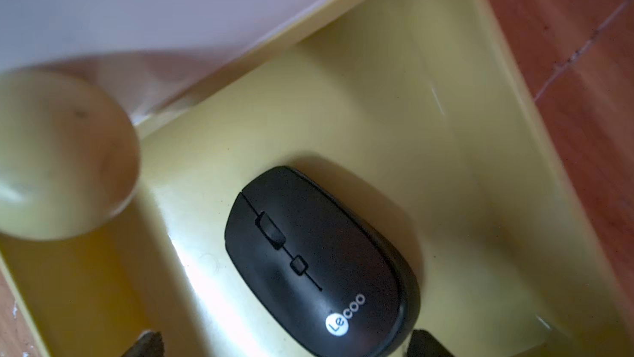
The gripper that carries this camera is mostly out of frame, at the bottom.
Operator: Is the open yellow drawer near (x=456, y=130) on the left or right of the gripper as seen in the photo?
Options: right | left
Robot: right
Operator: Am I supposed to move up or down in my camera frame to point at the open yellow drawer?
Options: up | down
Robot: up
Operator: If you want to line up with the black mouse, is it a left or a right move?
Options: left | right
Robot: right
